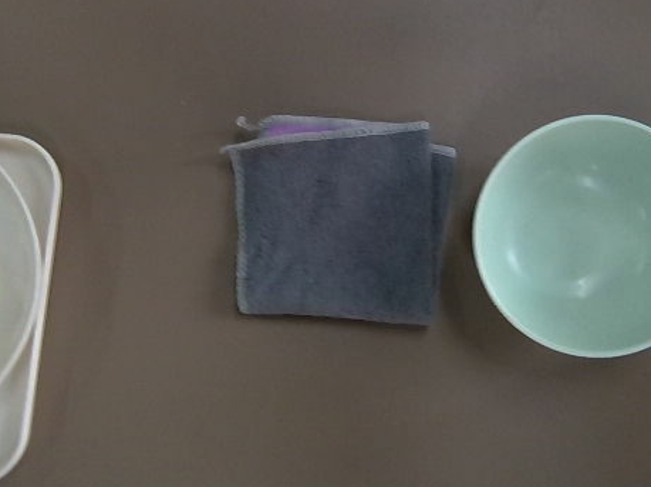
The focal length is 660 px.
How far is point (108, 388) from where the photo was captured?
1.414ft

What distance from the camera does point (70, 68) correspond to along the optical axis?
44.2 centimetres

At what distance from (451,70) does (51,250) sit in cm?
28.4

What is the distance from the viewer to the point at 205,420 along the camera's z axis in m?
0.428

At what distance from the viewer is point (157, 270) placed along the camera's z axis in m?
0.432

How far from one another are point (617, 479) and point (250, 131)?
0.324m

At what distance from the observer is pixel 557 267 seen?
41.5 centimetres

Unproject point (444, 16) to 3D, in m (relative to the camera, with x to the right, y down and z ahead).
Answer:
(0.079, -0.152, 0.430)

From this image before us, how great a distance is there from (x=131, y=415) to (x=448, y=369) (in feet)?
0.671

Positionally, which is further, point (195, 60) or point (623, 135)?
point (195, 60)

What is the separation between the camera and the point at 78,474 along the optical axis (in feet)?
1.412

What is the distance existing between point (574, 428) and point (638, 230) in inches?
5.18

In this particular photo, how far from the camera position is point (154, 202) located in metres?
0.434

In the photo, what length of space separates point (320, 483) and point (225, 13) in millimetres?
314

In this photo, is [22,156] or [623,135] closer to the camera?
[623,135]

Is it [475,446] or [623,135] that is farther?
[475,446]

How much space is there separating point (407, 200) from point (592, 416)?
0.592 feet

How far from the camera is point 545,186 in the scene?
1.364 feet

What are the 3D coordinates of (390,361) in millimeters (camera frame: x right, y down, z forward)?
(42, 76, 423)

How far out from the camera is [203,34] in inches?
17.27

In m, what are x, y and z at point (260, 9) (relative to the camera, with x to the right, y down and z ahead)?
(-0.043, -0.157, 0.437)
